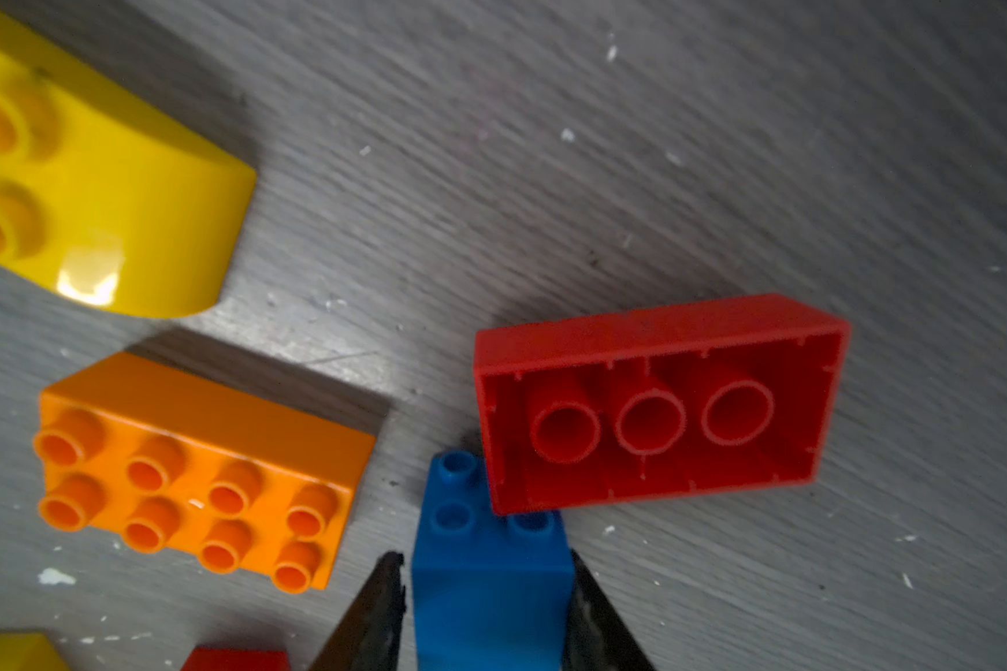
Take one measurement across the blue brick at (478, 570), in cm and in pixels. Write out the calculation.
Real size: about 3.2 cm
Opposite edges: (411, 570), (575, 570)
Size in the image = 575 - 411 = 164 px
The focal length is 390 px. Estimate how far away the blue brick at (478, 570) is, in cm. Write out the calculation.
Distance from the camera = focal length * real size / size in the image = 390 * 3.2 / 164 = 7.6 cm
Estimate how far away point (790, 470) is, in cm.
7.7
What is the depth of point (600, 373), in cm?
7.9
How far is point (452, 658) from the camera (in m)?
0.084
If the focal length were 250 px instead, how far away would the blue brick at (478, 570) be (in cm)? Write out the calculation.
Distance from the camera = focal length * real size / size in the image = 250 * 3.2 / 164 = 4.9 cm
